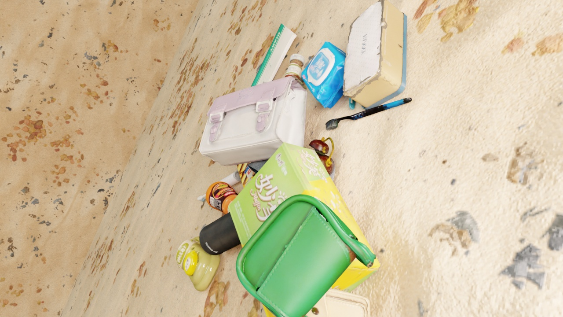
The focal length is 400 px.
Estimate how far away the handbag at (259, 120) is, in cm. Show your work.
Opposite edges: (200, 141), (305, 111)
Real span across the line of sight ~ 21.1 cm
Apparent span = sqrt((305 - 200)**2 + (141 - 111)**2) = 109 px
Depth = focal length * real span / apparent span = 400 * 21.1 / 109 = 77.4 cm
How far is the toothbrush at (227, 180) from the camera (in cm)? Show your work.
Opposite edges: (197, 198), (239, 176)
Real span across the line of sight ~ 12.3 cm
Apparent span = sqrt((239 - 197)**2 + (198 - 176)**2) = 47 px
Depth = focal length * real span / apparent span = 400 * 12.3 / 47 = 104.7 cm
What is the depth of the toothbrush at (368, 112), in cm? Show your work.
Opposite edges: (325, 127), (411, 97)
Real span across the line of sight ~ 14.5 cm
Apparent span = sqrt((411 - 325)**2 + (127 - 97)**2) = 91 px
Depth = focal length * real span / apparent span = 400 * 14.5 / 91 = 63.7 cm
